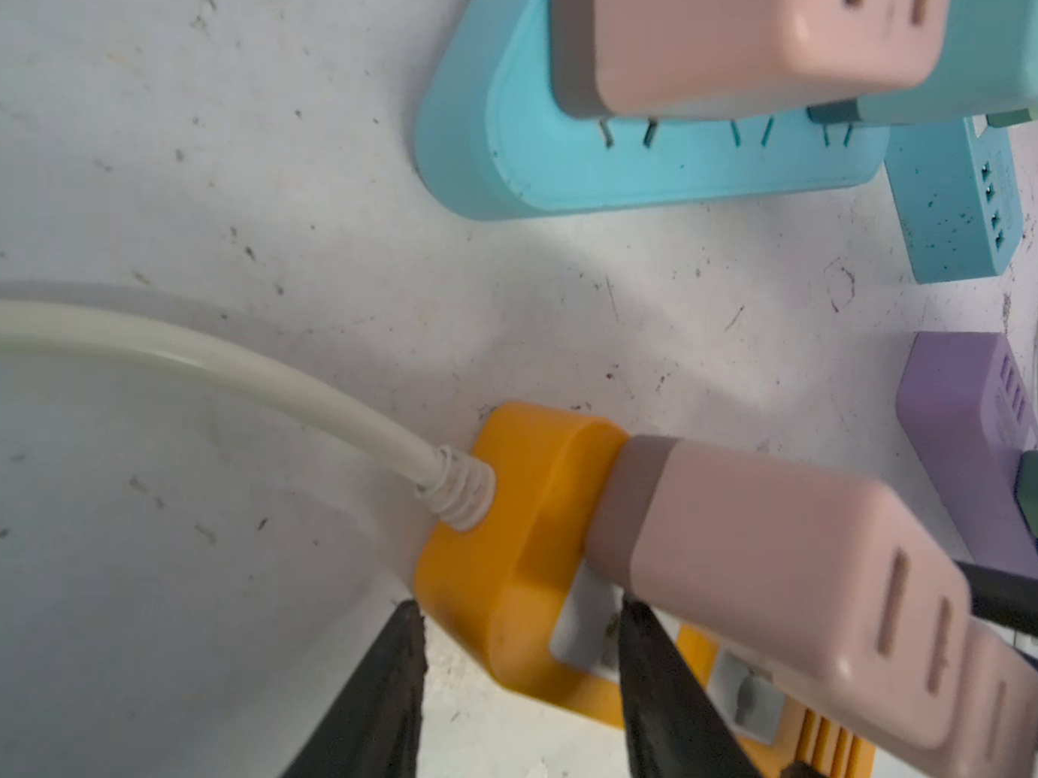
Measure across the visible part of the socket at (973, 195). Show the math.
Actual size ≈ 5.7 cm
Edges: (896, 210), (1017, 188)
Size in pixels = √((1017 - 896)² + (210 - 188)²) = 123 px
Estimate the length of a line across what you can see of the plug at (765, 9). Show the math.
Actual size ≈ 5.7 cm
Edges: (551, 9), (946, 9)
Size in pixels = 946 - 551 = 395 px
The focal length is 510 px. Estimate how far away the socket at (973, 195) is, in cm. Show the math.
Distance = focal length × actual size / size in pixels = 510 × 5.7 / 123 = 23.6 cm
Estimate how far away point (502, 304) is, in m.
0.122
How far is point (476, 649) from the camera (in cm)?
8.4
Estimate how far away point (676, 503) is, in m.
0.079
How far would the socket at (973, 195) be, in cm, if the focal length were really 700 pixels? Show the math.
Distance = focal length × actual size / size in pixels = 700 × 5.7 / 123 = 32.4 cm
